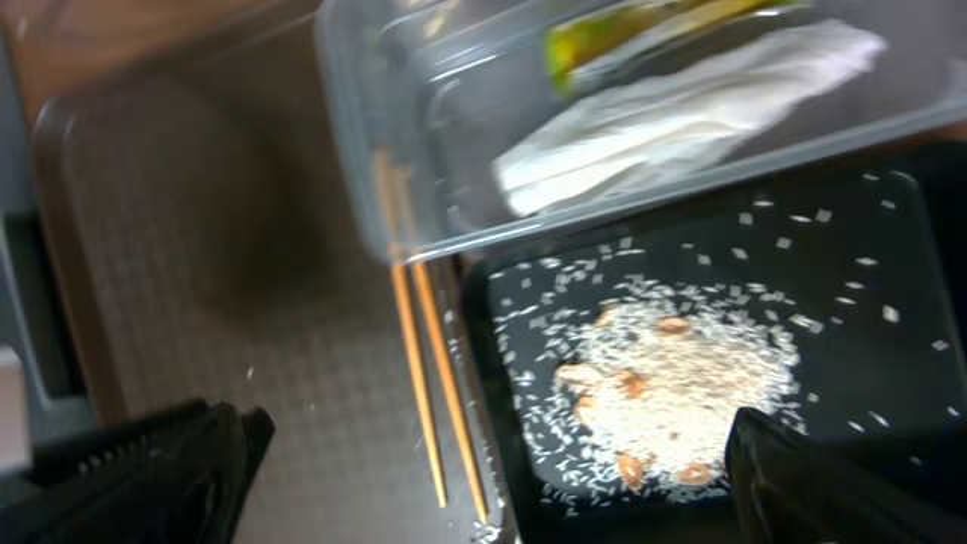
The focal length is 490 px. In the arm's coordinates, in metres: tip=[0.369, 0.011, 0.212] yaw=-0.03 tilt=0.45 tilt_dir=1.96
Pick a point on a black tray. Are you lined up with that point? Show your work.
Black tray: pixel (874, 369)
Spot straight below the gripper: (548, 317)
Offset right in the image ≈ 0.182 m
Offset up in the image ≈ -0.025 m
Image right, in the arm's axes = (cos(yaw), sin(yaw)) = (cos(-0.03), sin(-0.03)) = (1.000, -0.030)
Image up, in the arm's axes = (-sin(yaw), cos(yaw)) = (0.030, 1.000)
Move = offset right × image right + offset up × image up = 0.182 × (1.000, -0.030) + (-0.025) × (0.030, 1.000) = (0.181, -0.030) m
Target = tip + move = (0.369, 0.011) + (0.181, -0.030) = (0.550, -0.019) m
Distance to move = √(0.181² + (-0.030)²) = 0.183 m
Lined up (within 0.02 m)? 0.183 ≥ 0.02, so no
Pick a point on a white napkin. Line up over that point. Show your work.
White napkin: pixel (662, 126)
Spot straight below the gripper: (548, 317)
Offset right in the image ≈ 0.062 m
Offset up in the image ≈ 0.109 m
Image right, in the arm's axes = (cos(yaw), sin(yaw)) = (cos(-0.03), sin(-0.03)) = (1.000, -0.030)
Image up, in the arm's axes = (-sin(yaw), cos(yaw)) = (0.030, 1.000)
Move = offset right × image right + offset up × image up = 0.062 × (1.000, -0.030) + 0.109 × (0.030, 1.000) = (0.065, 0.107) m
Target = tip + move = (0.369, 0.011) + (0.065, 0.107) = (0.434, 0.118) m
Distance to move = √(0.065² + 0.107²) = 0.125 m
Lined up already (within 0.02 m)? 0.125 ≥ 0.02, so no
